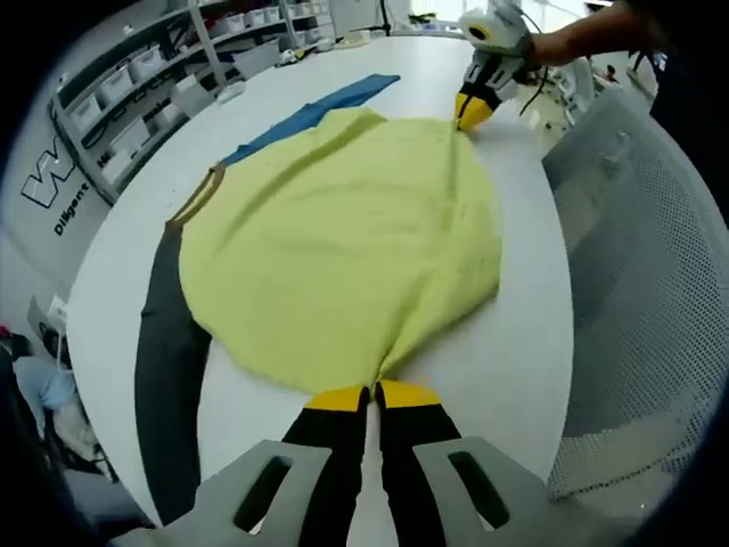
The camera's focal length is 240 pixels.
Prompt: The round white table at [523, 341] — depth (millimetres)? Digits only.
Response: 143

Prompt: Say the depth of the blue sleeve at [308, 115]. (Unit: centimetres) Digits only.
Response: 35.4

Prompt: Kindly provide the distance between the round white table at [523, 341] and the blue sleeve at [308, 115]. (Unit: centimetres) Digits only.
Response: 44.6

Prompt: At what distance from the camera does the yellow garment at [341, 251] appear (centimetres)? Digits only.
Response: 19.7

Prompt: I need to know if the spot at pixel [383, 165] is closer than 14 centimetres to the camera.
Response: no

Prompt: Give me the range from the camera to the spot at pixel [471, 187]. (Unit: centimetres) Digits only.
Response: 21.8

